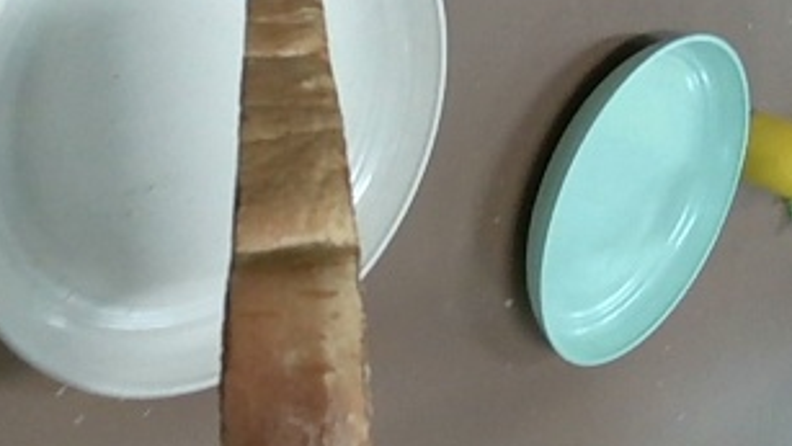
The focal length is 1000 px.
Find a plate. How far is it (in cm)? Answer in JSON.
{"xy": [641, 184], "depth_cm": 59.4}
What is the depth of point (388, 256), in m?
0.464
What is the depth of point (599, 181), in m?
0.559
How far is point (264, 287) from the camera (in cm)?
12.6
